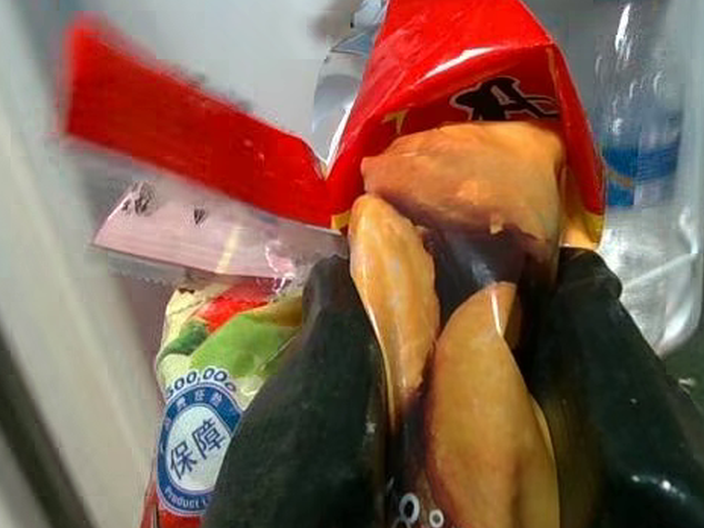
<question>distance from camera to the red crinkly snack packet @ (x=443, y=169)? Report lengths in mm. Answer None if you can't see it.</question>
<answer>79 millimetres.</answer>
<question>Tell me the distance from the camera to pixel (x=437, y=439). Report lengths in mm.</question>
<answer>66 millimetres.</answer>
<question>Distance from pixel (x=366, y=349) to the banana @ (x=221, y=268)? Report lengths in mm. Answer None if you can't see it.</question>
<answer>None</answer>
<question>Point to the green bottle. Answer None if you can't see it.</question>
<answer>None</answer>
